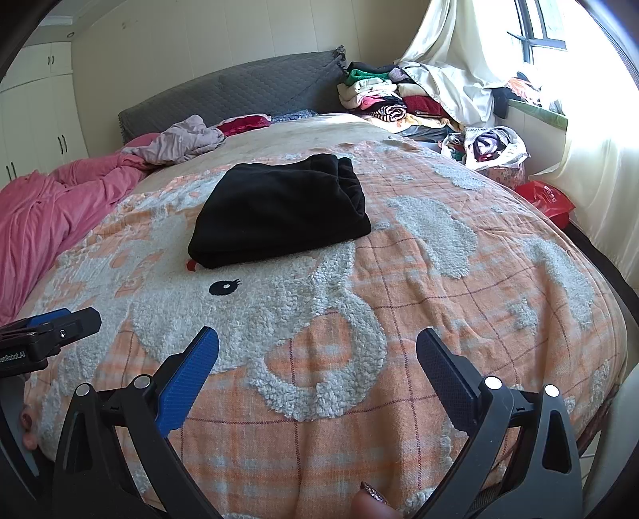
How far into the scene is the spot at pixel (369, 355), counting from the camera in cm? 15.3
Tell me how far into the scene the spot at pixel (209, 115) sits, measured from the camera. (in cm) 166.1
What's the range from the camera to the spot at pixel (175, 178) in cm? 62.1
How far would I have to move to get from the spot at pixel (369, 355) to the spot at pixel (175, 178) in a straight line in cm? 72.9
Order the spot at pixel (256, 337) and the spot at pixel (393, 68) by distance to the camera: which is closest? spot at pixel (256, 337)
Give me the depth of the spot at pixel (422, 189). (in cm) 35.4
